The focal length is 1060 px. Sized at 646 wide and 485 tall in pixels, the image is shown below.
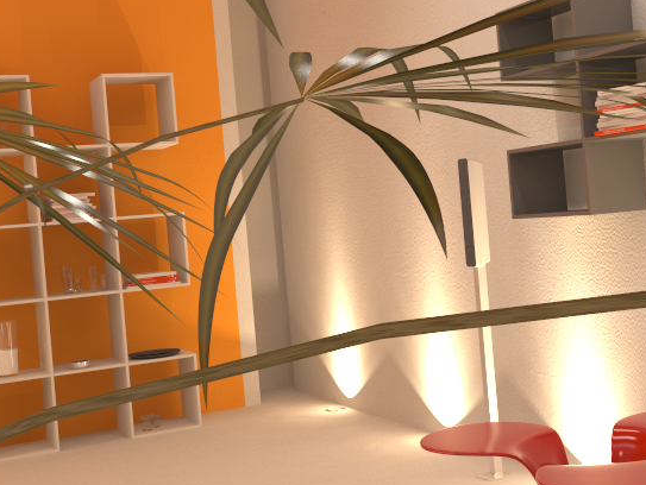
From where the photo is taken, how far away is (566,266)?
13.5ft

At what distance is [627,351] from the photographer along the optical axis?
3.81 meters

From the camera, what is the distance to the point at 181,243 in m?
6.06

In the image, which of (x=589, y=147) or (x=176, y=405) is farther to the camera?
(x=176, y=405)

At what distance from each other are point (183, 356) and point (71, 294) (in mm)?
696

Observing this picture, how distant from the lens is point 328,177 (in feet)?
20.3

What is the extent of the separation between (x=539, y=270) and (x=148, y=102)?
2967 millimetres

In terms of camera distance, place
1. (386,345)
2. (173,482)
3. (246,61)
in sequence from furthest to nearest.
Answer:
1. (246,61)
2. (386,345)
3. (173,482)

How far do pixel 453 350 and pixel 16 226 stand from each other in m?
2.39

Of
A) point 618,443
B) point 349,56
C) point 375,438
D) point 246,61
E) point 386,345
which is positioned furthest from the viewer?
point 246,61

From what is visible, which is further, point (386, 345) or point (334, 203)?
point (334, 203)

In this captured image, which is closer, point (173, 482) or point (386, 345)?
point (173, 482)

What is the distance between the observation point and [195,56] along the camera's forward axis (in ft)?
21.2

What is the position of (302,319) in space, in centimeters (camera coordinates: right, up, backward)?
(-13, -49, -677)

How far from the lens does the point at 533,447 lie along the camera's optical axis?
2.99 metres

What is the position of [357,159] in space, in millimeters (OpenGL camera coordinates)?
(191, 456, -5807)

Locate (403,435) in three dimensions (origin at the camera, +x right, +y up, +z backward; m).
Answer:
(0.41, -0.96, -5.29)

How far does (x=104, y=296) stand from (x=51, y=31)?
1.55 metres

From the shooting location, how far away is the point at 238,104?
7.08 m

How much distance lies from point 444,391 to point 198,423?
1.61 metres

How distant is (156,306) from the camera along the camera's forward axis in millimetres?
6348

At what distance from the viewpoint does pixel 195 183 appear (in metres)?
6.44

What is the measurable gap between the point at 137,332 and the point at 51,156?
180 inches
